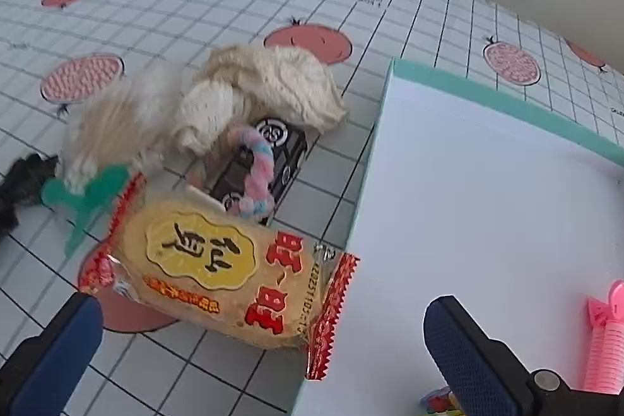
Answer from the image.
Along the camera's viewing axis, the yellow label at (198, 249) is 13.9 cm out.
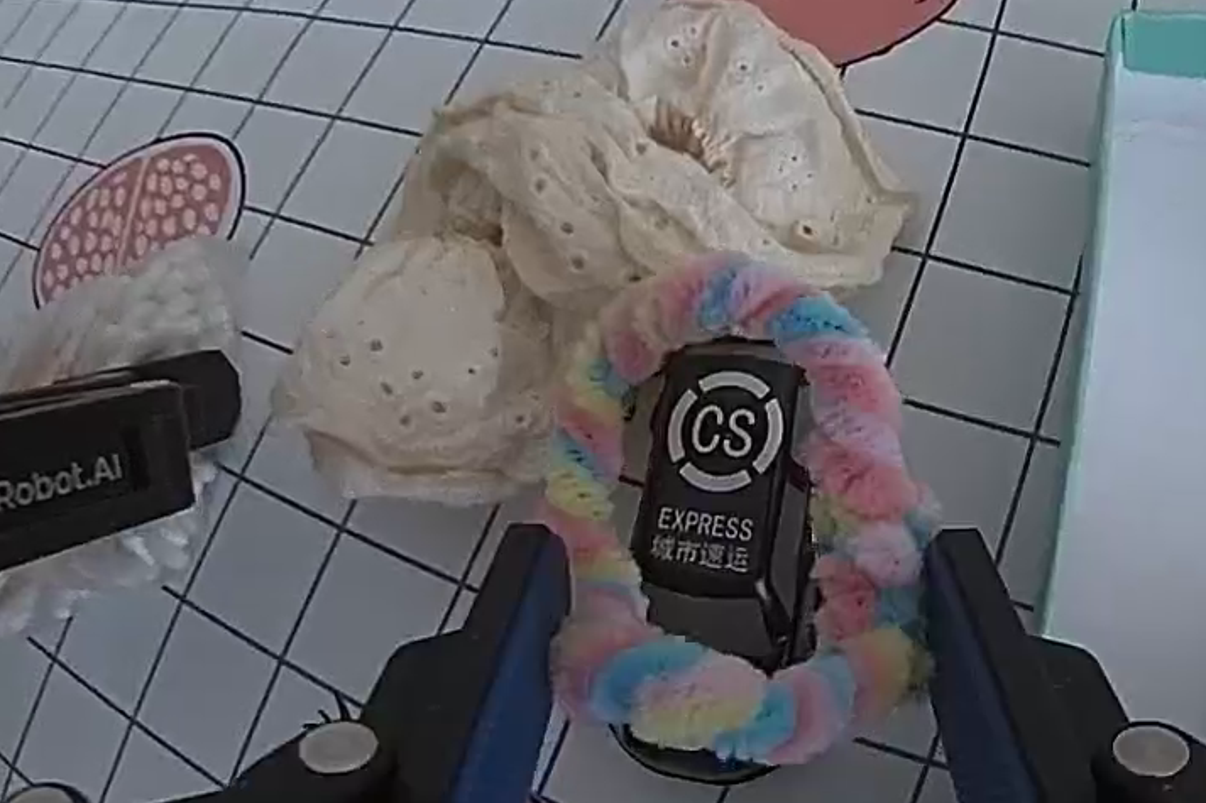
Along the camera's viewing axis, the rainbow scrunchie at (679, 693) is 10.7 cm out.
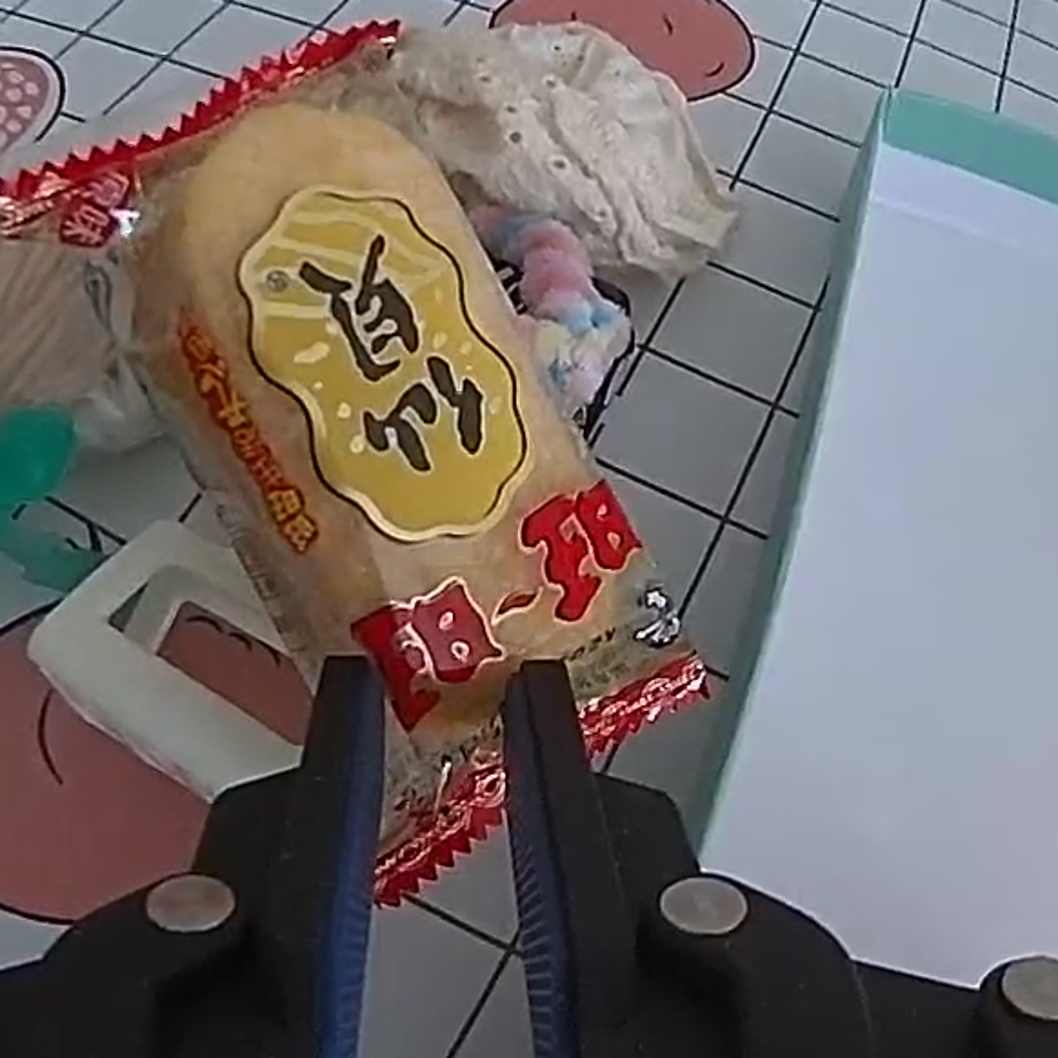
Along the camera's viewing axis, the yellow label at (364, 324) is 12.1 cm out.
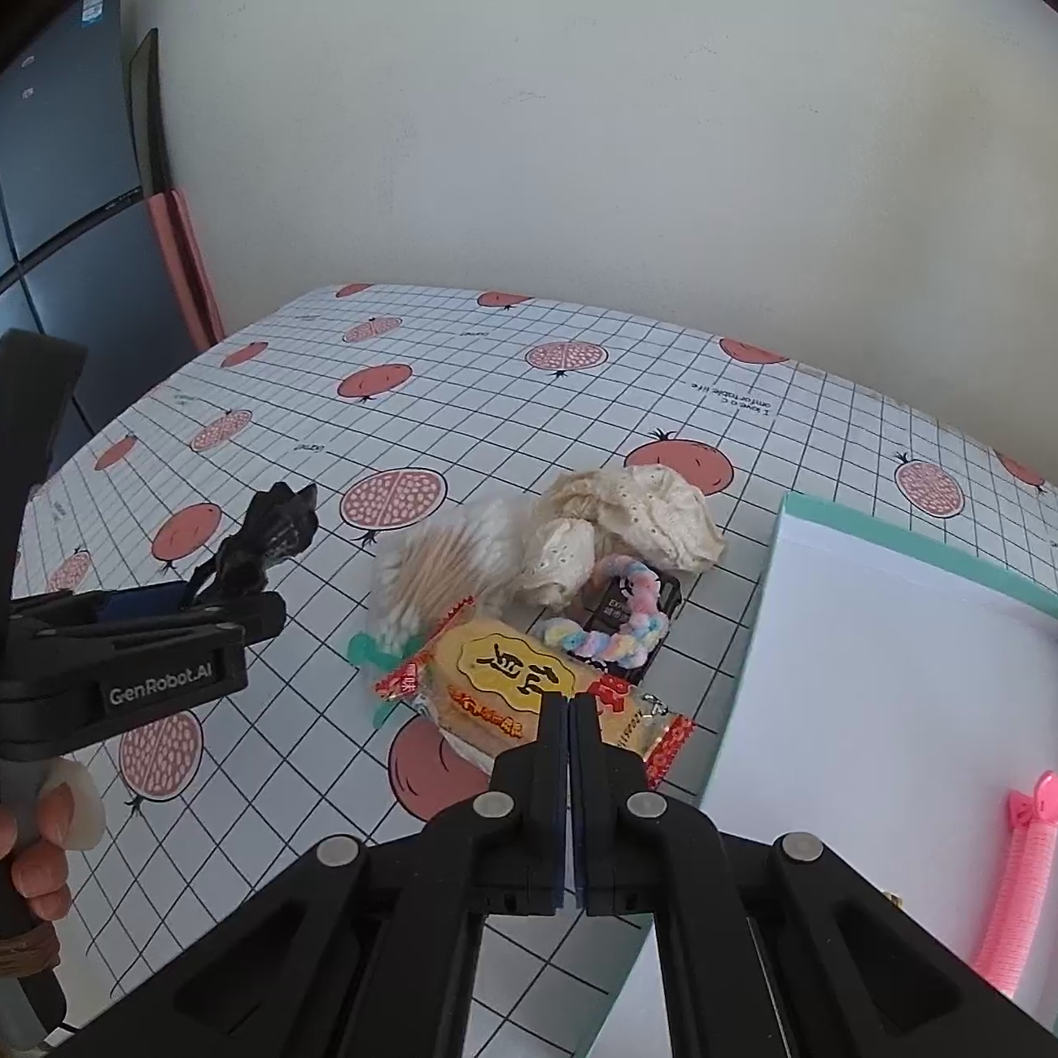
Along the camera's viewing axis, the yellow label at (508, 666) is 16.4 cm out.
